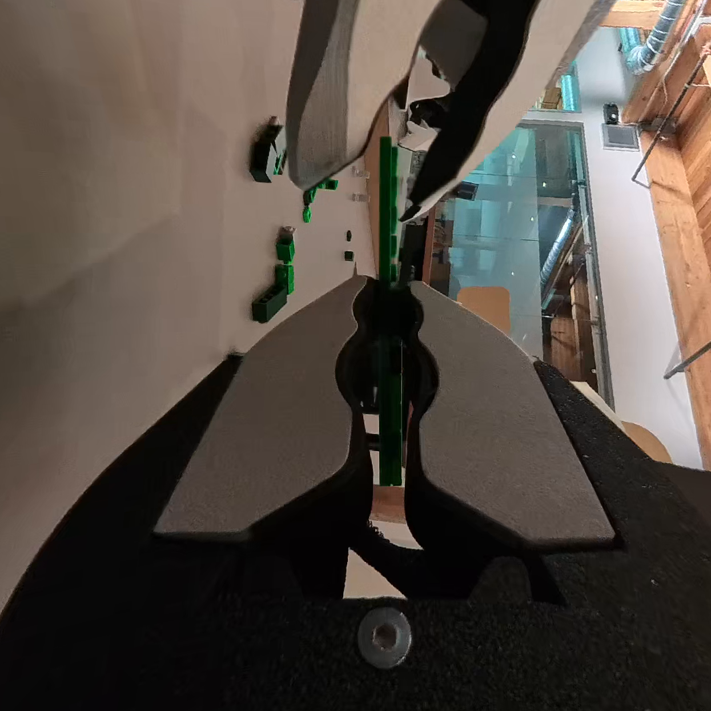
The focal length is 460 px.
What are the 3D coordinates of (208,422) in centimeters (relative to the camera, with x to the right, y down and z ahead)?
(-2.5, 1.1, 8.3)

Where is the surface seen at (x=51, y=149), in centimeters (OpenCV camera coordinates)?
(-7.0, -4.9, 11.0)

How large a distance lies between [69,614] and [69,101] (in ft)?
0.366

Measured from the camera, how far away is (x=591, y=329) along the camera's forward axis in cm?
432.9

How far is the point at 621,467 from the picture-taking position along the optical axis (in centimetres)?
7.1

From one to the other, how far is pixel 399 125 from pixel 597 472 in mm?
579

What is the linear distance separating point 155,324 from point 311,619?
130 millimetres

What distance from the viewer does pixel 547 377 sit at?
3.49 inches

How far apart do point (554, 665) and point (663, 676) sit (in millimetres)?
11

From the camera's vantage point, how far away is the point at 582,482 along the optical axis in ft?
0.230

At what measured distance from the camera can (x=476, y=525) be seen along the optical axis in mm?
66

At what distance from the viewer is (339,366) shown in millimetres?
94

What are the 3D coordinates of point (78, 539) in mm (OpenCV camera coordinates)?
(-37, 24, 68)

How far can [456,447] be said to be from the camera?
0.076 m

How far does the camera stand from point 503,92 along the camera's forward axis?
0.134 meters

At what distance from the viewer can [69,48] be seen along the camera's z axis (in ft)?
0.361
